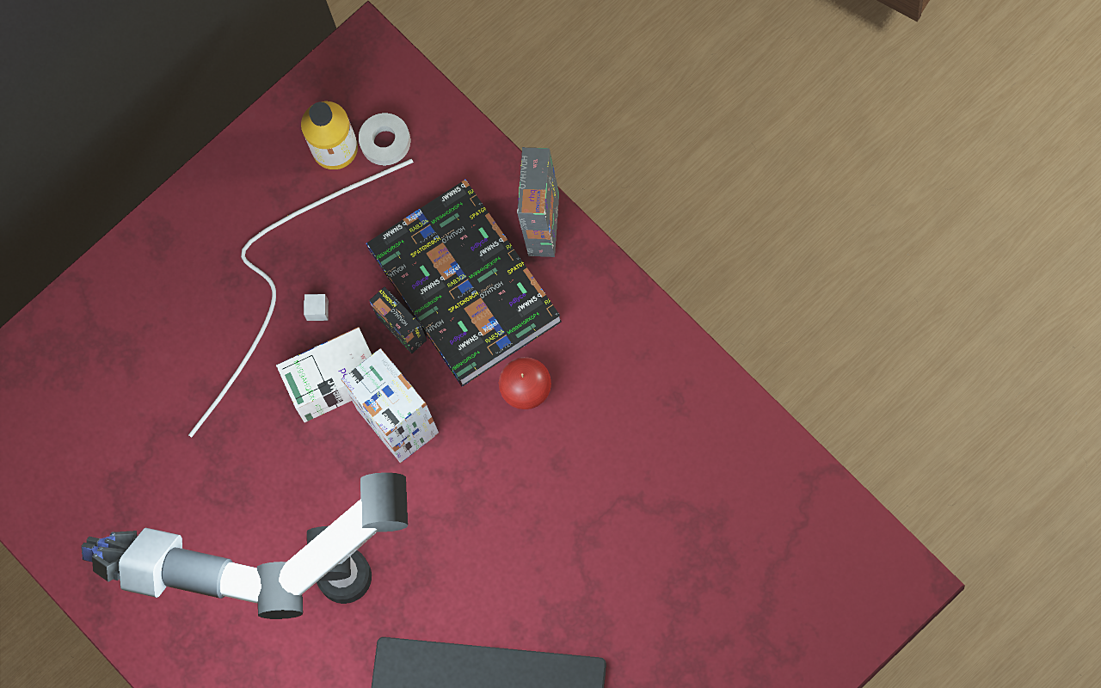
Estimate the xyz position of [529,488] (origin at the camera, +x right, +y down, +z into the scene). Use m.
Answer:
(-0.028, 0.193, 3.844)

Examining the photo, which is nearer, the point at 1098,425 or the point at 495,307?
the point at 495,307

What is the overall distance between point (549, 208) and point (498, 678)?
62.4 cm

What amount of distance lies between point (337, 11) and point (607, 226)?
61.0cm

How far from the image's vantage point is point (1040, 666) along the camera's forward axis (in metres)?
4.51

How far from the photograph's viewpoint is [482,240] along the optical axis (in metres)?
3.92

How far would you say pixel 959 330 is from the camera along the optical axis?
15.329 ft

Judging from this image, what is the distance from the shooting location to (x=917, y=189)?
4.75m

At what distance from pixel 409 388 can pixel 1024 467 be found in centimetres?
128.7

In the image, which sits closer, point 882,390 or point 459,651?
point 459,651

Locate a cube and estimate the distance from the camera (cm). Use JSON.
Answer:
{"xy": [316, 307], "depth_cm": 390.8}

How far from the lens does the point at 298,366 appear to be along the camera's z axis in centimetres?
383.8

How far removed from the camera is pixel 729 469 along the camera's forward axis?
12.567 feet

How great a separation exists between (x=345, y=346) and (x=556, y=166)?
1.05m

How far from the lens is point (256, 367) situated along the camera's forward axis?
3921mm

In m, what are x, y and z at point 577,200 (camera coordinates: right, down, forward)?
(0.045, -0.238, 4.785)

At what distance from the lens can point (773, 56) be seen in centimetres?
483.2
